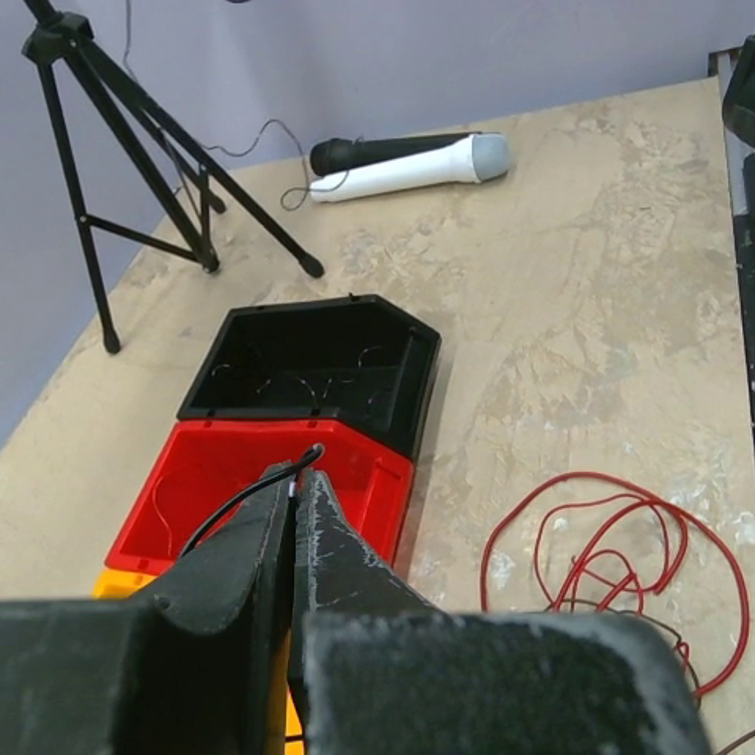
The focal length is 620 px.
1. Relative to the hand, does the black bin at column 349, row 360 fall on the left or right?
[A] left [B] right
B
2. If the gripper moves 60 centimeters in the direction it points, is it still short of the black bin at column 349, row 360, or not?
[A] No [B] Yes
A
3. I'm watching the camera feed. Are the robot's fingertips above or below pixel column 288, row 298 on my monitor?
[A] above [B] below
B
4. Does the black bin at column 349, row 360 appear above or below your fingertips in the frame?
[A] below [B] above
B
